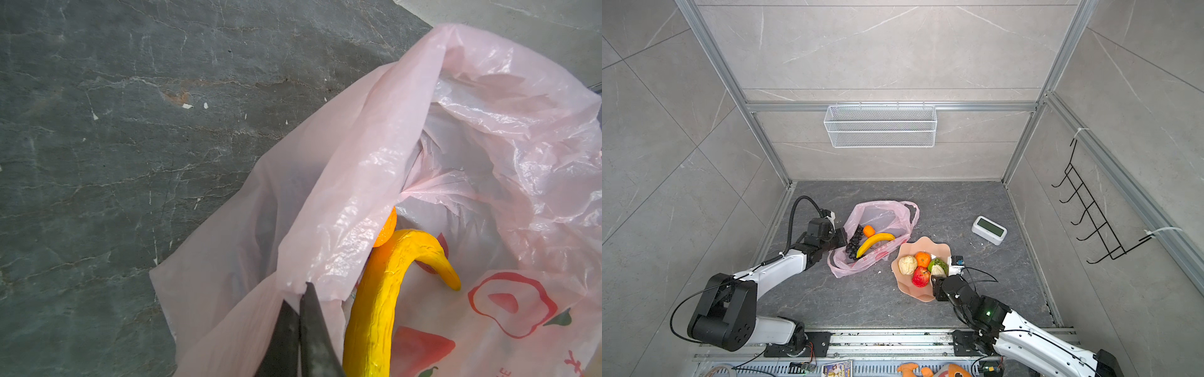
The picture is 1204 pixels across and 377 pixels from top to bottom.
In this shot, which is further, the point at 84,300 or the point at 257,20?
the point at 257,20

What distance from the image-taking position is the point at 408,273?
22.6cm

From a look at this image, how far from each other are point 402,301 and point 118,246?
0.815 feet

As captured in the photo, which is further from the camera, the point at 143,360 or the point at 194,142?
the point at 194,142

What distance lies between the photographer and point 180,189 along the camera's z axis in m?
0.158

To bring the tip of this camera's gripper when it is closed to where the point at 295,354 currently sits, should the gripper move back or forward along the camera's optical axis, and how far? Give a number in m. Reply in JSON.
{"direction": "back", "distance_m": 0.033}

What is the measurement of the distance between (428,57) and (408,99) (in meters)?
0.022

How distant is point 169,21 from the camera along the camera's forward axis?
0.603 feet

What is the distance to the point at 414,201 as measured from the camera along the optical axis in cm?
24.6

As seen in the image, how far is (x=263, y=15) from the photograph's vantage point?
0.226m

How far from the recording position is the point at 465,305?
204 millimetres

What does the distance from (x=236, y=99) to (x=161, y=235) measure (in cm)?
12.0

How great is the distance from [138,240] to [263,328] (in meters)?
0.114

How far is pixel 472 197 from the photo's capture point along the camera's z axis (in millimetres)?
230

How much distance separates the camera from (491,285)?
206 millimetres

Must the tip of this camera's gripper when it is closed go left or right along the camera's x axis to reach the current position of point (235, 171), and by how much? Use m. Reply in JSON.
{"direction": "left", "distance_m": 0.053}

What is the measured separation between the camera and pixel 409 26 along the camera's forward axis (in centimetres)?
34.2

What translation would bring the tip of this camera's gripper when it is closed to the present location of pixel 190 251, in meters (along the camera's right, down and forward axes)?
(-0.078, -0.003, 0.055)

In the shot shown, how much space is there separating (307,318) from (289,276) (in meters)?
0.017

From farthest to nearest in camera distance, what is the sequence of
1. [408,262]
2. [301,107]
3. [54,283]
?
[301,107]
[408,262]
[54,283]

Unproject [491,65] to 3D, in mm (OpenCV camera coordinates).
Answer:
(101, -56, 111)

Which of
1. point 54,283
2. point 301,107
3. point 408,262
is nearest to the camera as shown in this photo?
point 54,283

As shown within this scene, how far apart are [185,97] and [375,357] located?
226 millimetres

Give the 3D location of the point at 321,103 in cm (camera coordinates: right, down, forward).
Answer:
(2.3, -7.8, 23.0)

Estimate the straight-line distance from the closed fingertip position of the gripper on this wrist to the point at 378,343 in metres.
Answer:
0.086

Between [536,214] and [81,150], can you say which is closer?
[81,150]

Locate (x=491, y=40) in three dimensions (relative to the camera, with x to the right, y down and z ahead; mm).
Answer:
(96, -65, 106)
